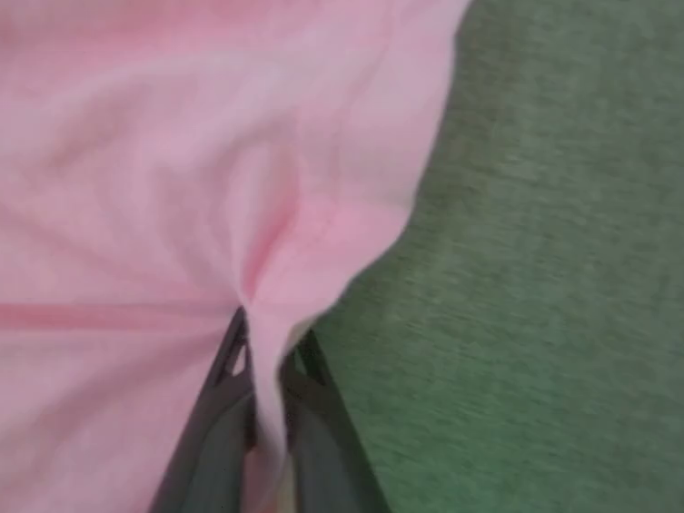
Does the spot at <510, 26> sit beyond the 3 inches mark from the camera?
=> Yes.
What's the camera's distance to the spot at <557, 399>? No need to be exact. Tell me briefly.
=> 4 inches from the camera.
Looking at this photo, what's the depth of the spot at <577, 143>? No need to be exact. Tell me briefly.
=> Estimated at 4 inches.
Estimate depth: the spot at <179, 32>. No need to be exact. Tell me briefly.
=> 4 inches, roughly.
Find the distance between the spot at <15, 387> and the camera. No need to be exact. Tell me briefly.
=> It's 4 inches away.
